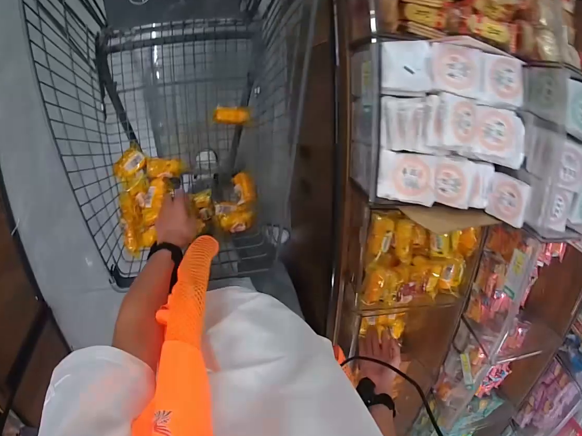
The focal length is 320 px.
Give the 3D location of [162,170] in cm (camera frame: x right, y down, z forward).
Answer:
(-29.7, -11.6, 70.2)

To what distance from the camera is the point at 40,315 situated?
1021 mm

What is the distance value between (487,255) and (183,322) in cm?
65.4

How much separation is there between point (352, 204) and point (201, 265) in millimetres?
398

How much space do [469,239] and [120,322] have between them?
2.184 feet

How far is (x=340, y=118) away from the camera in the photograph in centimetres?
70.0

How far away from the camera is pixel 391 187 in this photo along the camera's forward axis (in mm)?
539

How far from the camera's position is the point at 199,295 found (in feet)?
1.276

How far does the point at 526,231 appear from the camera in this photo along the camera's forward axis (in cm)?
49.3

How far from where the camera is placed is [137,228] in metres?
0.680

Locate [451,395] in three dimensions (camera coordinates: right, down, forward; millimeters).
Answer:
(463, 482, 712)

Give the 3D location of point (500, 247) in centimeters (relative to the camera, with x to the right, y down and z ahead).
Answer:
(44.8, 5.2, 57.4)

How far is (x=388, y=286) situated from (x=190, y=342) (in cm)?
45.3

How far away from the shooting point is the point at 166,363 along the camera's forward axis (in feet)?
0.822

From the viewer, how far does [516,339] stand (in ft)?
2.265

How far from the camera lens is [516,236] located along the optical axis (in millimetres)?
528

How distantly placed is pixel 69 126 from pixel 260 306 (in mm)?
469

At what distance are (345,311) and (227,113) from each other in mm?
600
